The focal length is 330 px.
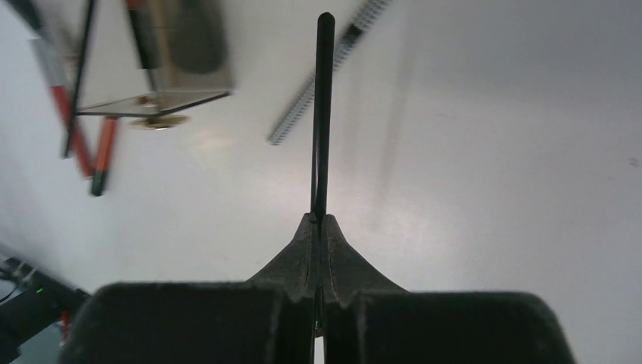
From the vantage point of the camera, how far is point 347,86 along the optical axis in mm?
197

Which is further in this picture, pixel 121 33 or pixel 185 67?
pixel 121 33

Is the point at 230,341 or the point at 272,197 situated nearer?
the point at 230,341

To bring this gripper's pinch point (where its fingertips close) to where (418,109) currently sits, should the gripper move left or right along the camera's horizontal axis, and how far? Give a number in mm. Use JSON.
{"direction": "right", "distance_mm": 56}

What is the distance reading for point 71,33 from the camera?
0.899ft

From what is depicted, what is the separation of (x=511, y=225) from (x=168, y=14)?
0.26 metres

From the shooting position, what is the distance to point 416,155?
19.7cm

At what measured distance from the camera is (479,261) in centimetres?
20.8

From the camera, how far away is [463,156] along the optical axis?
187mm

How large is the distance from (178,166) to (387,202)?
18.5 centimetres

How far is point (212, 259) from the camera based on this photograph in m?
0.32

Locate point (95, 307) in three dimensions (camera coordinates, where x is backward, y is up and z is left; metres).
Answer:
(-0.032, -0.013, 0.023)

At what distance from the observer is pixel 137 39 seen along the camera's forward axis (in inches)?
9.01

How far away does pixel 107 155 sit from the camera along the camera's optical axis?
0.31 meters

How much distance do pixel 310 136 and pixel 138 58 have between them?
13.9 centimetres

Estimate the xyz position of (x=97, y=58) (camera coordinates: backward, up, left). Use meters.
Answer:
(-0.274, 0.104, 0.192)

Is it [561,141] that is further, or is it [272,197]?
[272,197]

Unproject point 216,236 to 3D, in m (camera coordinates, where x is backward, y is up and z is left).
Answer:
(-0.301, -0.050, 0.099)

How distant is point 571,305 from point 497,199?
0.08 meters

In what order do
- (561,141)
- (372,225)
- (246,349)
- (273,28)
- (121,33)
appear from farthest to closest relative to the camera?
(121,33)
(372,225)
(273,28)
(561,141)
(246,349)

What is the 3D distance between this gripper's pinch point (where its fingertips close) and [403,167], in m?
0.08

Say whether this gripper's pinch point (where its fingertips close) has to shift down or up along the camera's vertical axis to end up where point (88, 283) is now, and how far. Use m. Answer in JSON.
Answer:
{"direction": "down", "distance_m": 0.126}

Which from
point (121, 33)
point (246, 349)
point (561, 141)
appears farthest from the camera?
point (121, 33)

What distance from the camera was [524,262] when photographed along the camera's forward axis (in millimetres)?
196

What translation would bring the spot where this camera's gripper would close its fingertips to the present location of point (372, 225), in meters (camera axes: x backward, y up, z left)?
(-0.080, -0.013, -0.036)

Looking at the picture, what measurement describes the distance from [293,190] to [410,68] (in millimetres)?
118
